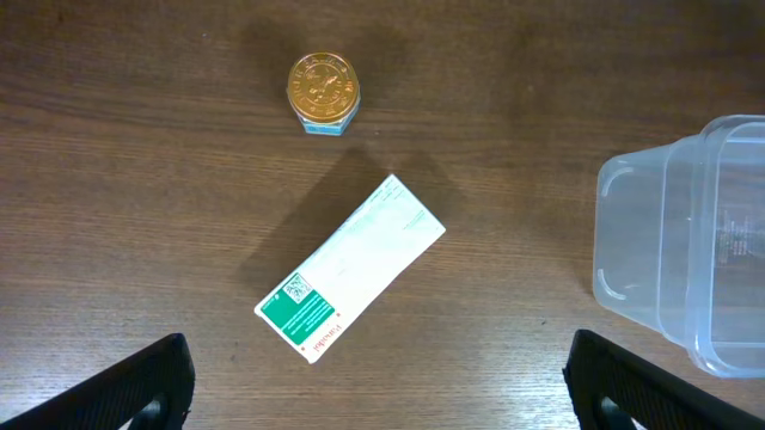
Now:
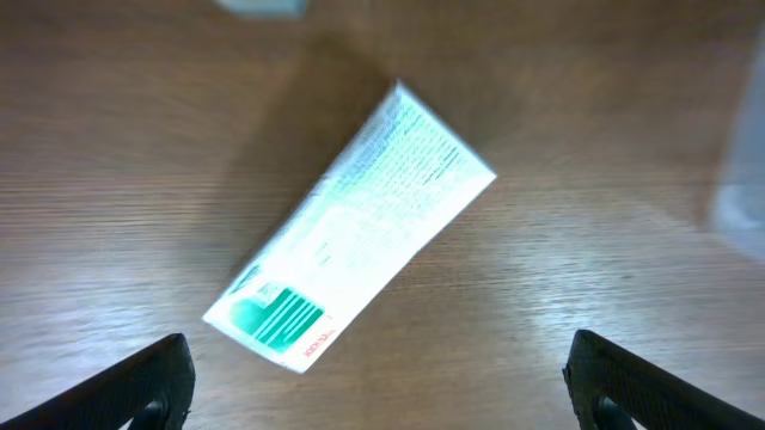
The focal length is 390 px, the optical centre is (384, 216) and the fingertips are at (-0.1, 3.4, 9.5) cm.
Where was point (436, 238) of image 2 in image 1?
[409, 276]
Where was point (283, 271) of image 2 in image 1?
[313, 278]
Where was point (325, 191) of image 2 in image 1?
[345, 228]
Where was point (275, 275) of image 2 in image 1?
[307, 280]
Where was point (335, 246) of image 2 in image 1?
[348, 262]
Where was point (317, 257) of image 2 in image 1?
[336, 269]
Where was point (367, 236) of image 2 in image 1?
[368, 259]
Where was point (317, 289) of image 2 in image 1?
[333, 293]
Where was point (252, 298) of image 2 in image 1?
[289, 295]
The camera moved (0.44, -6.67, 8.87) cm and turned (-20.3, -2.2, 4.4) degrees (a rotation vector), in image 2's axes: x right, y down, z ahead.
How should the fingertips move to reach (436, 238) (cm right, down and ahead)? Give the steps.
Same point in image 1: (409, 276)
Lens distortion: small
With the camera's turn undone = (409, 276) rotated by (20.3, 2.2, -4.4) degrees = (424, 134)
Parallax in y = 134 - 238 = -104 px
Pixels from centre = 134 - 216 = -82 px
Depth = (focal length * move down - pixels from centre * move ahead) / parallax = (390 * (-6.67) - (-82) * 8.87) / (-104) = (-2601.3 - (-727.34)) / (-104) = -1873.96 / (-104) = 18.0 cm
Right of the camera = (x - centre x) * depth / focal length = (436 - 384) * 18.0 / 390 = 2.4 cm
Down from the camera = (y - centre y) * depth / focal length = (238 - 216) * 18.0 / 390 = 1.0 cm
Offset = (right, down, depth) - fingertips = (2.4, 1.0, 18.0) - (-0.1, 3.4, 9.5) = (2.5, -2.4, 8.5) cm
Between the fingers? no
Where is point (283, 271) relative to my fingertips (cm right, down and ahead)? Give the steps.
Same point in image 1: (313, 278)
Lens distortion: small
With the camera's turn undone = (313, 278) rotated by (20.3, 2.2, -4.4) degrees = (328, 143)
Parallax in y = 143 - 271 = -128 px
Pixels from centre = 143 - 216 = -73 px
Depth = (focal length * move down - pixels from centre * move ahead) / parallax = (390 * (-6.67) - (-73) * 8.87) / (-128) = (-2601.3 - (-647.51)) / (-128) = -1953.79 / (-128) = 15.3 cm
Right of the camera = (x - centre x) * depth / focal length = (283 - 384) * 15.3 / 390 = -4.0 cm
Down from the camera = (y - centre y) * depth / focal length = (271 - 216) * 15.3 / 390 = 2.2 cm
Offset = (right, down, depth) - fingertips = (-4.0, 2.2, 15.3) - (-0.1, 3.4, 9.5) = (-3.9, -1.2, 5.8) cm
Between the fingers? no
